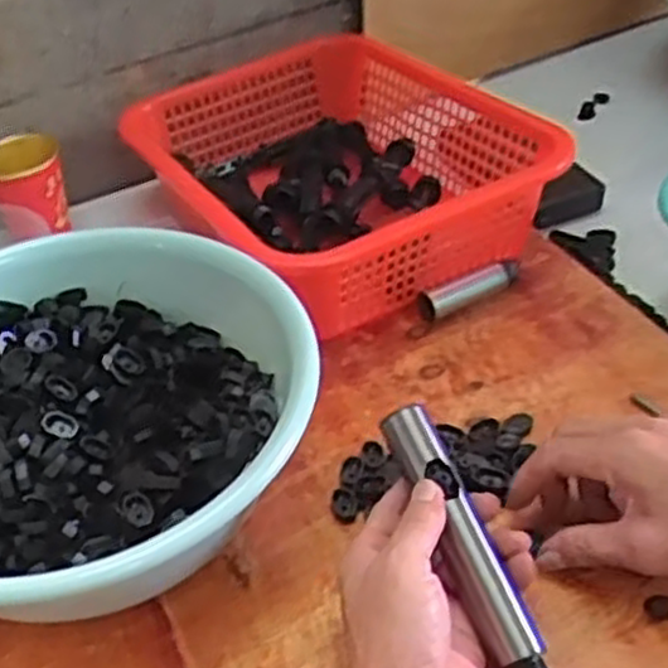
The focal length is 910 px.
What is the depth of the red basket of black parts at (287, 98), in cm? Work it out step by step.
Endpoints: (119, 120), (575, 157)
Physical size ~ 37.2 cm
Apparent size = sqrt((575 - 119)**2 + (157 - 120)**2) = 457 px
Distance from the camera = focal length * physical size / apparent size = 910 * 37.2 / 457 = 74.1 cm
